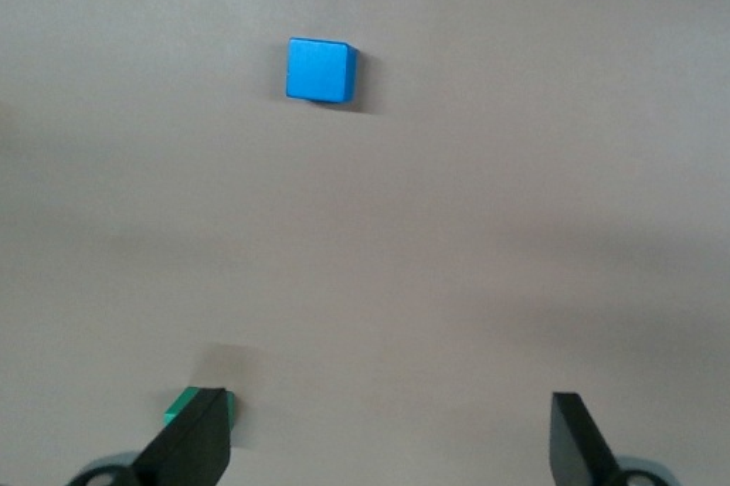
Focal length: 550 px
(1) Width of the blue block at x=319, y=65 please. Use inches.
Solution: About 2.2 inches.
